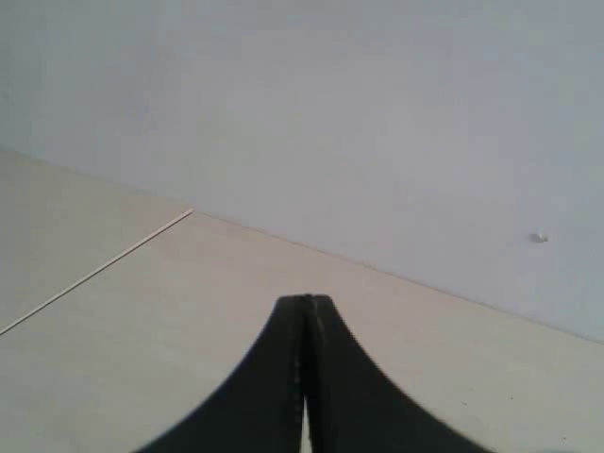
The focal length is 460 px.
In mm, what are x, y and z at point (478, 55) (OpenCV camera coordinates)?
(212, -179, 559)

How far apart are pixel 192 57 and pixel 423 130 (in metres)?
0.342

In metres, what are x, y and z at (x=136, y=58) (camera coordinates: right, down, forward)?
(-0.246, -0.220, 0.703)

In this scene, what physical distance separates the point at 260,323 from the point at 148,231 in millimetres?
251

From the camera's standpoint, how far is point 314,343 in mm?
91

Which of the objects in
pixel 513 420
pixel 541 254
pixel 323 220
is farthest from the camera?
pixel 323 220

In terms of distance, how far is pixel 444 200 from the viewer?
25.24 inches

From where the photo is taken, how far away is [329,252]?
730 millimetres

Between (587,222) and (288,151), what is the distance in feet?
1.326

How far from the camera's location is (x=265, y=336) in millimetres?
92

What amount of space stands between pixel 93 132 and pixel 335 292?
48.6 centimetres

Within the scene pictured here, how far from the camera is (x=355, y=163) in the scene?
0.660 metres

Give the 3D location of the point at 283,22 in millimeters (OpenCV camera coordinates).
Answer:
(-22, -240, 612)

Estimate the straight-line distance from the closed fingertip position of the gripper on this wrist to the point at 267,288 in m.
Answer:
0.499

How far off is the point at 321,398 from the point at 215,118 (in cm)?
66.0

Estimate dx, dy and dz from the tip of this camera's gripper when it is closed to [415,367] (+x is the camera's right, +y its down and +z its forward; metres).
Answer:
(0.127, 0.149, 0.403)

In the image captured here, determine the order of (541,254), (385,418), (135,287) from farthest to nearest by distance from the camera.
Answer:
1. (541,254)
2. (135,287)
3. (385,418)

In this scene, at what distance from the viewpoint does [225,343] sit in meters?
0.498

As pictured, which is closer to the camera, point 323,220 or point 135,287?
point 135,287

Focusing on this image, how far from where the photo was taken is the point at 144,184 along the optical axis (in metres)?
0.795

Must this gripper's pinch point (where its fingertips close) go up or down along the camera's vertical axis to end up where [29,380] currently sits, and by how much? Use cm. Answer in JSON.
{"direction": "down", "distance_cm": 12.0}

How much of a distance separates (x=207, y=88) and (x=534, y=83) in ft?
1.426

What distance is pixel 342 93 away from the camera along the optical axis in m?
0.627

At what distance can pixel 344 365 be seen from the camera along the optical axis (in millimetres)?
82

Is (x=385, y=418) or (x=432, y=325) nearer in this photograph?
(x=385, y=418)

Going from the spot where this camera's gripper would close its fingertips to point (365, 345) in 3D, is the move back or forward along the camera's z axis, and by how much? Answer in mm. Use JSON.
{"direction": "forward", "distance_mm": 421}
